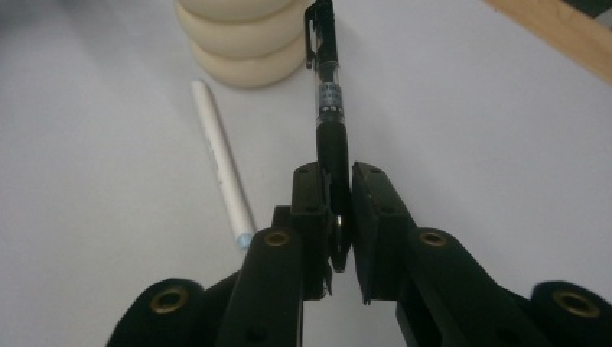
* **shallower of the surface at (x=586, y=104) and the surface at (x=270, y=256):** the surface at (x=270, y=256)
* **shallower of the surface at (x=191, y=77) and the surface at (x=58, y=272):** the surface at (x=58, y=272)
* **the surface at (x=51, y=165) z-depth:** 9.2 inches
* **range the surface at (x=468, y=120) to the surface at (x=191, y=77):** 9.2 inches
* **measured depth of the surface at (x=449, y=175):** 9.1 inches
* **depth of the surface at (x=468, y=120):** 9.9 inches
